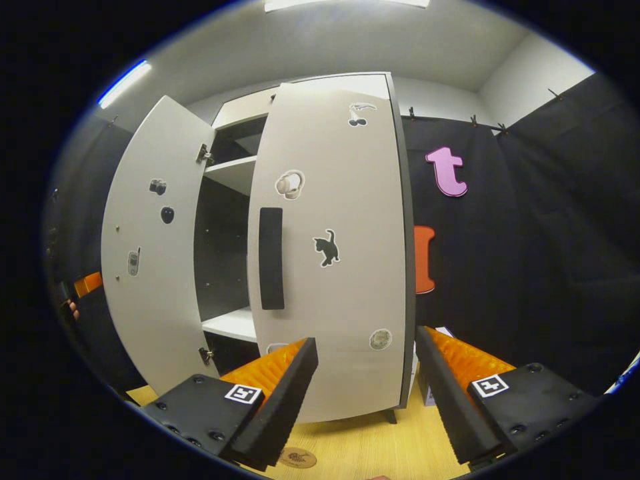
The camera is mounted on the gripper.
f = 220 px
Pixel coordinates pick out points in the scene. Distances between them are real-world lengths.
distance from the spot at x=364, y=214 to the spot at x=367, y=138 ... 0.19 metres
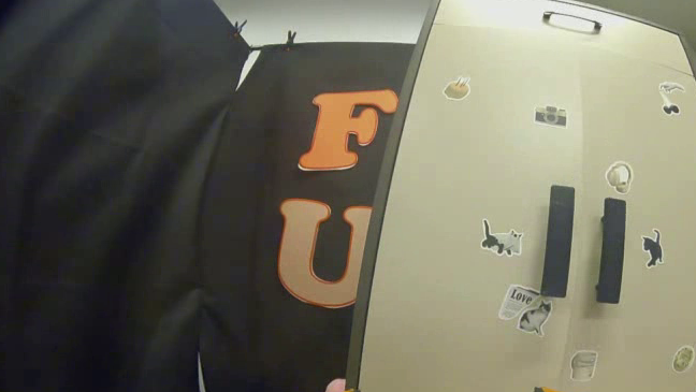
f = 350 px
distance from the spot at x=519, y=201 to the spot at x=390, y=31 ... 1.26 metres
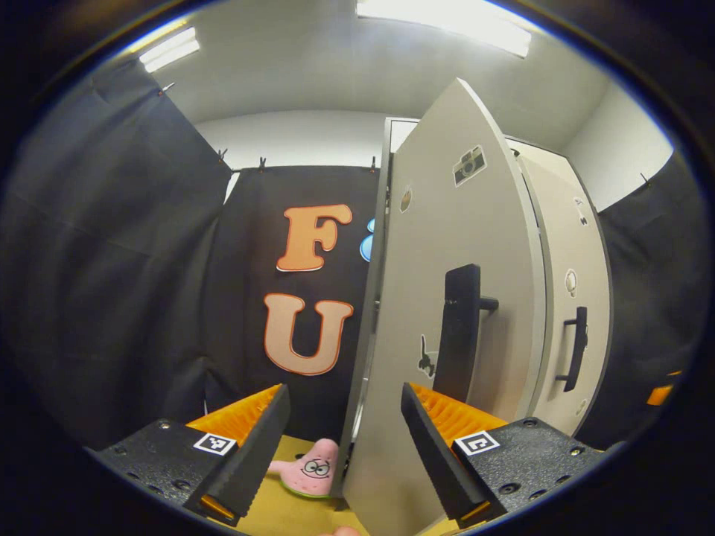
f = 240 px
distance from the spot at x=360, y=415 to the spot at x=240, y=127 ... 2.02 metres
